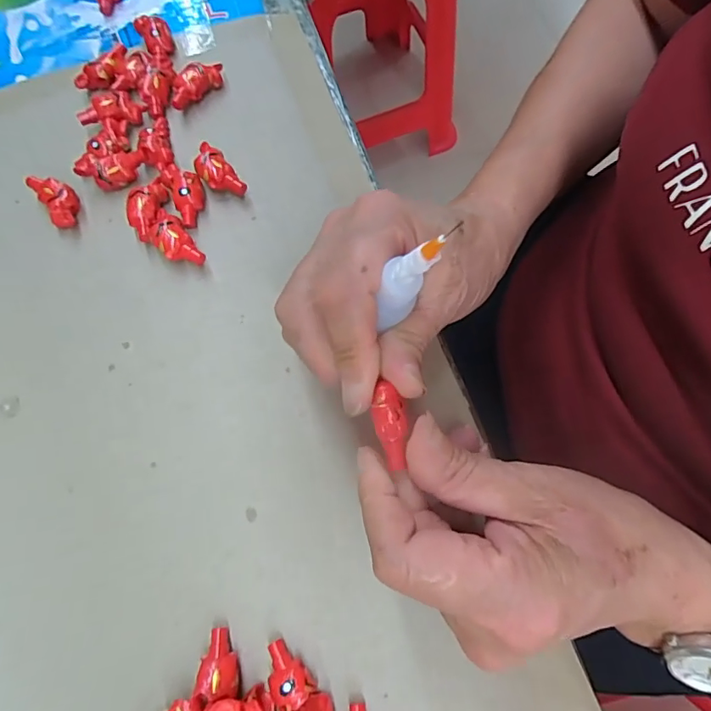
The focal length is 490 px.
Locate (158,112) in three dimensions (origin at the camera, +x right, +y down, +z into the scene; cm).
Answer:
(-11.5, -14.2, 28.5)

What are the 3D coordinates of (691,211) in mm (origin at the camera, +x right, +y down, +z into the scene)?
(125, -54, 182)

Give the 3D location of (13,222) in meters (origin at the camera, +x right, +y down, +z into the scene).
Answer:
(-0.196, -0.076, 0.280)

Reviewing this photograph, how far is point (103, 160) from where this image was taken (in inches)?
10.61

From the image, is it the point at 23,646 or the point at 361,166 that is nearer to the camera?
the point at 23,646

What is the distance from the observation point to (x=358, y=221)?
0.610 feet

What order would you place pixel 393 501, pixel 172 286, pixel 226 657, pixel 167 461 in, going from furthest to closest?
pixel 172 286 > pixel 167 461 > pixel 226 657 > pixel 393 501

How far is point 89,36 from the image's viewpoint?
31.8 cm

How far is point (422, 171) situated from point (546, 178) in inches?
39.74

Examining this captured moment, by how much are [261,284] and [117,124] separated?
0.132 m

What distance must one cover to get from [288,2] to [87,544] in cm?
35.4

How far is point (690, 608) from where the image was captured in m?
0.178

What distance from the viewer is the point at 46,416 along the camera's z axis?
0.796ft

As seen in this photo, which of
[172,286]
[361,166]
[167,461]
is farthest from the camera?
[361,166]

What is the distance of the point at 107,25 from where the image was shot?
0.319 metres

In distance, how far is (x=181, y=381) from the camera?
0.246m

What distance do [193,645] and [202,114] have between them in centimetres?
28.3

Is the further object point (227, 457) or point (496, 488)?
point (227, 457)

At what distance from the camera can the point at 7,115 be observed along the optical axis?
0.304 metres

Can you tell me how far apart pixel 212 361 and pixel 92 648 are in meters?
0.136

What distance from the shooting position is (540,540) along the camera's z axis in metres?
0.161

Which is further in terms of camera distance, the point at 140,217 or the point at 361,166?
the point at 361,166

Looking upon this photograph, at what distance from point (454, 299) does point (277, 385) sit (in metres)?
0.099
